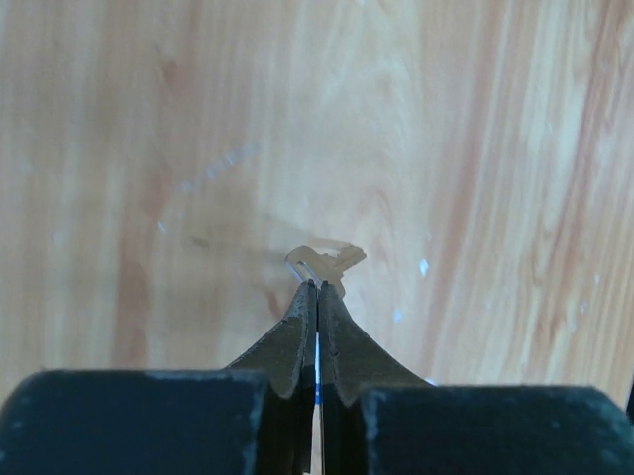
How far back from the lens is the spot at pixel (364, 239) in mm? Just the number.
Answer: 196
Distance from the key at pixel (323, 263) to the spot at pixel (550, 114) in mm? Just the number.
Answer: 130
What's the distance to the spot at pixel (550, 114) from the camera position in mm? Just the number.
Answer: 203
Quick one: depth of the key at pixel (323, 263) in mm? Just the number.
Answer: 194
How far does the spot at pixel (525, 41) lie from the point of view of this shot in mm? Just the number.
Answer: 195
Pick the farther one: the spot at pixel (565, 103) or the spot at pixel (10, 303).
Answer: spot at pixel (565, 103)
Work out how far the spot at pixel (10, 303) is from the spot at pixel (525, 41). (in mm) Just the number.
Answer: 252
